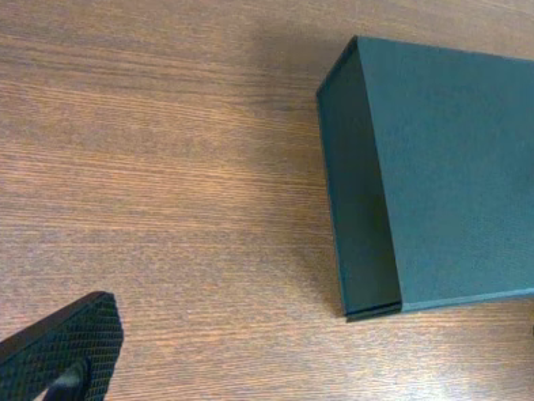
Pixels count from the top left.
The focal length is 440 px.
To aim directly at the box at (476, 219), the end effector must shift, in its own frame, down.
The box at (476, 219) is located 8.2 in from the end effector's fingertips.
